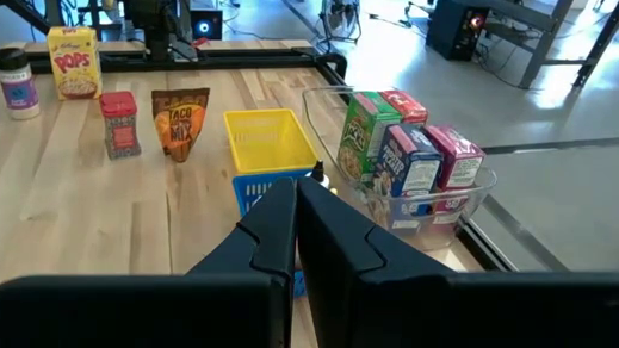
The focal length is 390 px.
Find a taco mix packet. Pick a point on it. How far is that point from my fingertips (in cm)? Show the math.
Where the fingertips would meet: pixel (304, 200), depth ≈ 10.9 cm
Taco mix packet: pixel (179, 105), depth ≈ 54.6 cm
Forward = object depth − fingertip depth = 54.6 − 10.9 = 43.7 cm
Right of the fingertips ≈ -13.2 cm
Down from the fingertips ≈ -5.8 cm
Distance = √(forward² + right² + down²) = √(43.7² + (-13.2)² + (-5.8)²) = 46.0 cm
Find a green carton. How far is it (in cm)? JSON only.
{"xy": [372, 115], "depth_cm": 49.6}
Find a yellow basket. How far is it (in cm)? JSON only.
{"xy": [270, 143], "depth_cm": 63.2}
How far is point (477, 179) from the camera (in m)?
0.501
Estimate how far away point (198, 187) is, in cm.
54.1
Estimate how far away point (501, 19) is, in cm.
322.7
